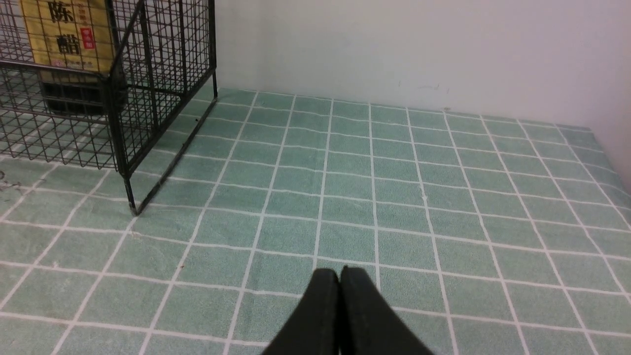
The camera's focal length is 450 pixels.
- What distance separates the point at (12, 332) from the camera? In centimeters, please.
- Roughly 29.1 centimetres from the viewpoint.
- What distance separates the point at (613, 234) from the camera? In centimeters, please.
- Roughly 43.6 centimetres from the viewpoint.
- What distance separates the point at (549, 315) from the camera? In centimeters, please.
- Roughly 34.7 centimetres from the viewpoint.
